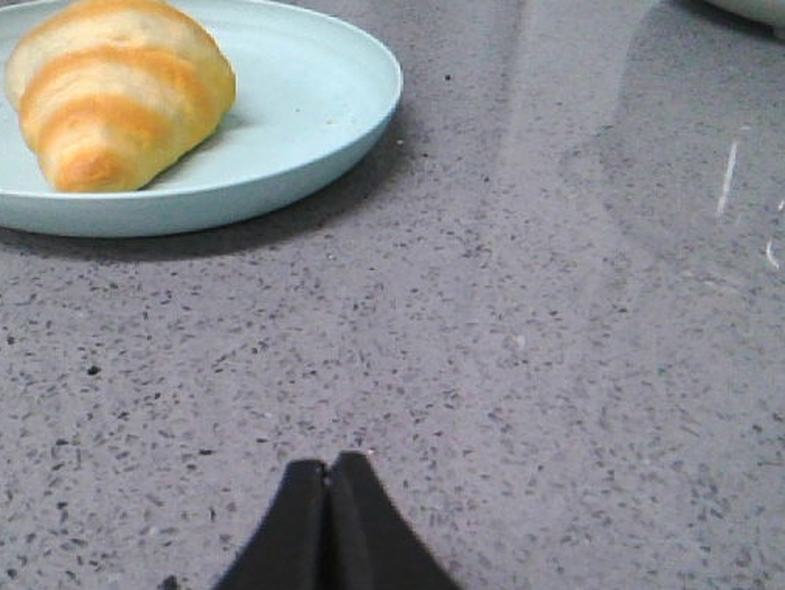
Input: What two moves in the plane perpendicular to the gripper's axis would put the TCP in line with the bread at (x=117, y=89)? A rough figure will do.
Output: The gripper should go 7 cm left and 5 cm up.
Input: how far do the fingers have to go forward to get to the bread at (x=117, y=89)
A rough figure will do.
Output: Estimated 17 cm.
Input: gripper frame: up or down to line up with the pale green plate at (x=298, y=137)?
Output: Go up.
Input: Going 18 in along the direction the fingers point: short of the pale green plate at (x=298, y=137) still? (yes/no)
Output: No.
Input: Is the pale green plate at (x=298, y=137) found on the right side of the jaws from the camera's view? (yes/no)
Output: No.
